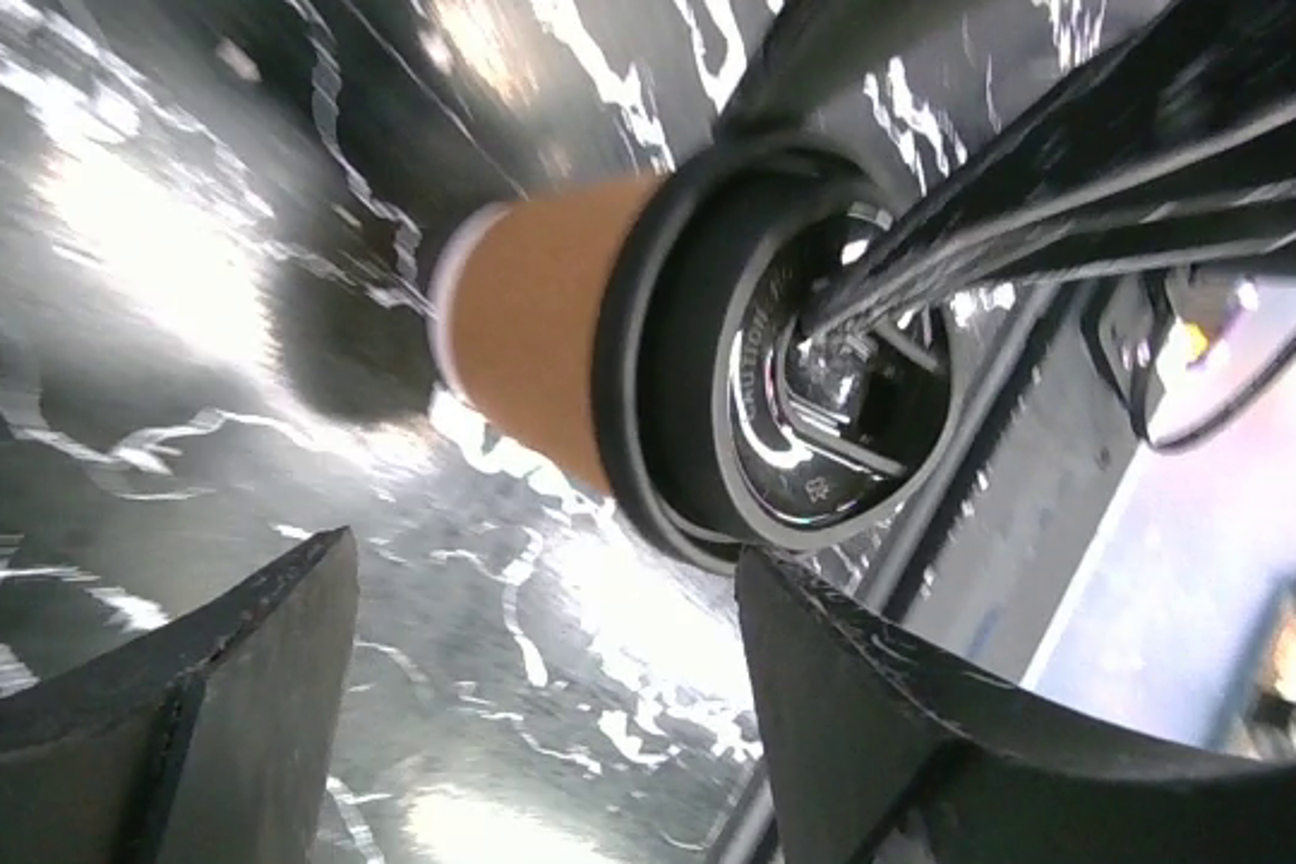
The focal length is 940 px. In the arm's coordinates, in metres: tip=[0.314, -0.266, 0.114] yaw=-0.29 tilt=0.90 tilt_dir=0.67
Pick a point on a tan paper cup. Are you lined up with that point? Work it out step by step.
Tan paper cup: at (522, 274)
Where the gripper would land if lowered vertically: (314, 460)
Offset right in the image ≈ 0.027 m
Offset up in the image ≈ 0.046 m
Image right, in the arm's axes = (cos(yaw), sin(yaw)) = (cos(-0.29), sin(-0.29)) = (0.958, -0.286)
Image up, in the arm's axes = (-sin(yaw), cos(yaw)) = (0.286, 0.958)
Move = offset right · image right + offset up · image up = 0.027 · (0.958, -0.286) + 0.046 · (0.286, 0.958) = (0.039, 0.036) m
Goal = tip + move = (0.314, -0.266) + (0.039, 0.036) = (0.353, -0.230) m
Length of the move = √(0.039² + 0.036²) = 0.053 m
Lined up (within 0.02 m)? 0.053 ≥ 0.02, so no
